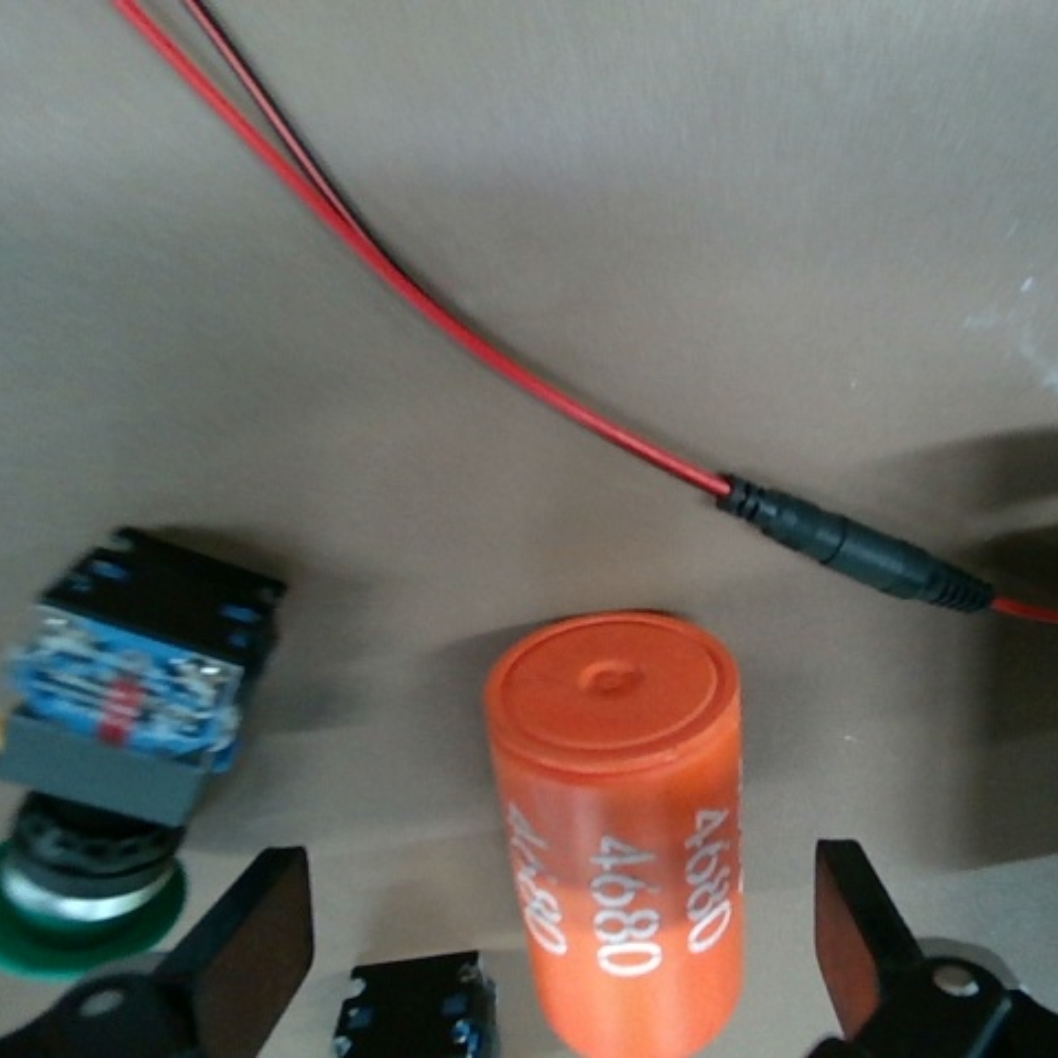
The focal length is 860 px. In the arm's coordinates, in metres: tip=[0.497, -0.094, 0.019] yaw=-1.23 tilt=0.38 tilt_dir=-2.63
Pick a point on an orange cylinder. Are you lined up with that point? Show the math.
Orange cylinder: pixel (616, 827)
Where the gripper would land: (568, 861)
Offset right in the picture ~ 0.009 m
Offset up in the picture ~ 0.023 m
Picture right, in the arm's axes = (cos(yaw), sin(yaw)) = (cos(-1.23), sin(-1.23)) = (0.334, -0.942)
Picture up, in the arm's axes = (-sin(yaw), cos(yaw)) = (0.942, 0.334)
Move = offset right * picture right + offset up * picture up = 0.009 * (0.334, -0.942) + 0.023 * (0.942, 0.334) = (0.025, -0.001) m
New position = tip + move = (0.497, -0.094) + (0.025, -0.001) = (0.522, -0.095) m
Distance to move = sqrt(0.025**2 + (-0.001)**2) = 0.025 m
Lined up (within 0.02 m)? 0.025 >= 0.02, so no
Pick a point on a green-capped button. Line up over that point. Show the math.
Green-capped button: pixel (104, 761)
Where the gripper would land: (568, 861)
Offset right in the picture ~ -0.078 m
Offset up in the picture ~ 0.031 m
Picture right, in the arm's axes = (cos(yaw), sin(yaw)) = (cos(-1.23), sin(-1.23)) = (0.334, -0.942)
Picture up, in the arm's axes = (-sin(yaw), cos(yaw)) = (0.942, 0.334)
Move = offset right * picture right + offset up * picture up = -0.078 * (0.334, -0.942) + 0.031 * (0.942, 0.334) = (0.003, 0.084) m
New position = tip + move = (0.497, -0.094) + (0.003, 0.084) = (0.500, -0.010) m
Distance to move = sqrt(0.003**2 + 0.084**2) = 0.084 m
Lined up before the move (within 0.02 m)? 0.084 >= 0.02, so no
